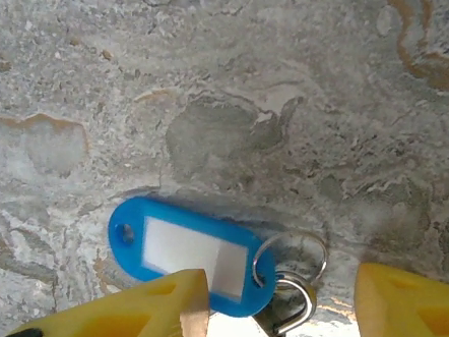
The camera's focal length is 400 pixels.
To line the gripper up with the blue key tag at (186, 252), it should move 2.4 cm left and 0.2 cm up.
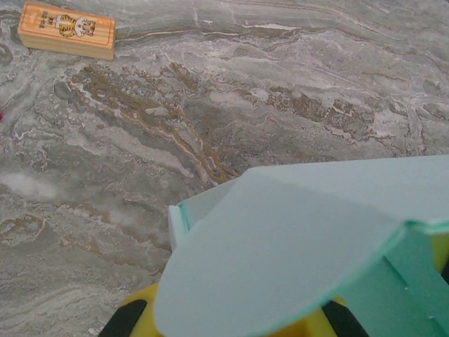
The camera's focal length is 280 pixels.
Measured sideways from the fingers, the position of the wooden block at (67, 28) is 11.9 cm left.
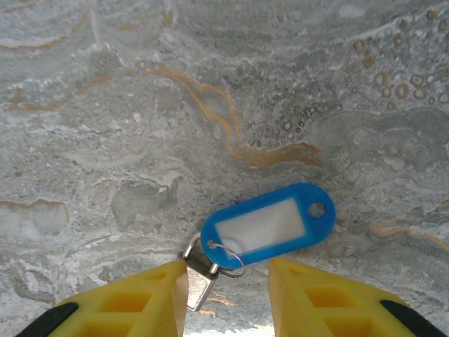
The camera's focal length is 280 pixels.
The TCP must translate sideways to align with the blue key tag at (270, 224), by 1.5 cm right.
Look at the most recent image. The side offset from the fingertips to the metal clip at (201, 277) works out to 1.1 cm left.
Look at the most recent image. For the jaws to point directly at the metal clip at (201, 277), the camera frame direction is down.
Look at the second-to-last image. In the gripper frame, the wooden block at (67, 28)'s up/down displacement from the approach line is 7.8 cm up.
